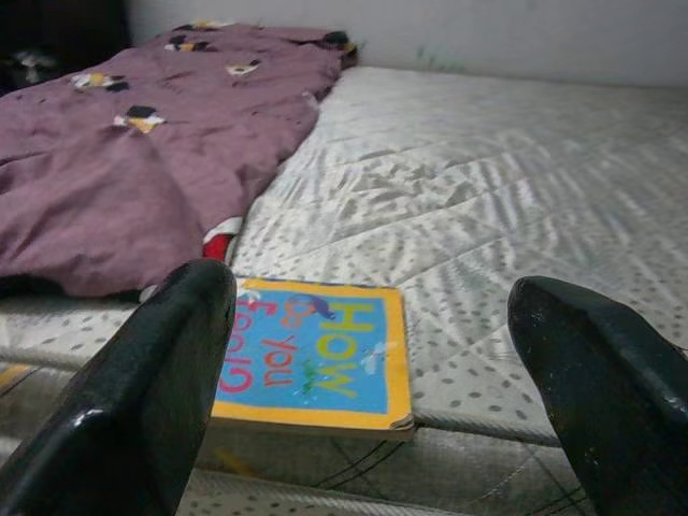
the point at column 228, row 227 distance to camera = 0.474 metres
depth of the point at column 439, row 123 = 0.905 metres
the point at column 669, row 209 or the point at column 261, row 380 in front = the point at column 261, row 380
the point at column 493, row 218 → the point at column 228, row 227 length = 0.329 metres
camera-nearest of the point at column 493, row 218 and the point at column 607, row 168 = the point at column 493, row 218
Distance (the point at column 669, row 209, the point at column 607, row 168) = 0.151 metres
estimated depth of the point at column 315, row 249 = 0.479 metres
